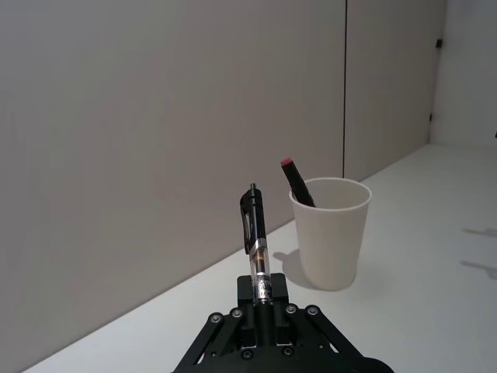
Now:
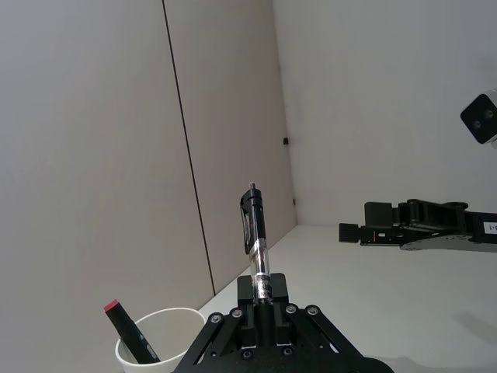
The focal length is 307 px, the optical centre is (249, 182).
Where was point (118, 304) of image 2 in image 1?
[292, 162]
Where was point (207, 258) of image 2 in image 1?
[342, 154]
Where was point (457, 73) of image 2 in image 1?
out of view
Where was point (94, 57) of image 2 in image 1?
out of view
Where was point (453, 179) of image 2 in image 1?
out of view
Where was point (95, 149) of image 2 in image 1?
[270, 21]
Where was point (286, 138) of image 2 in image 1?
[440, 40]
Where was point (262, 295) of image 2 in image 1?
moved
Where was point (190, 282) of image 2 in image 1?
[325, 172]
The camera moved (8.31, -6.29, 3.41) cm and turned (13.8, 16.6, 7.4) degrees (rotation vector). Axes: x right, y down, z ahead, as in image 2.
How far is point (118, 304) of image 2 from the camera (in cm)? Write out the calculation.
In image 1: (292, 162)
Lens distortion: small
With the camera's turn undone = (292, 162) rotated by (-13.8, -16.6, -7.4) degrees = (204, 237)
Shift in x = 204 - 118 = 86 px
Pixels from centre = 204 - 249 = -45 px
Depth = (focal length · move right - pixels from centre · move ahead) / shift = (307 · 8.31 - (-45) · 3.41) / 86 = (2551.17 - (-153.45)) / 86 = 2704.62 / 86 = 31.4 cm
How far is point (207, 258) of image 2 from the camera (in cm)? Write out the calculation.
In image 1: (342, 154)
Lens distortion: small
With the camera's turn undone = (342, 154) rotated by (-13.8, -16.6, -7.4) degrees = (251, 223)
Shift in x = 251 - 207 = 44 px
Pixels from centre = 251 - 249 = 2 px
Depth = (focal length · move right - pixels from centre · move ahead) / shift = (307 · 8.31 - 2 · 3.41) / 44 = (2551.17 - 6.82) / 44 = 2544.35 / 44 = 57.8 cm
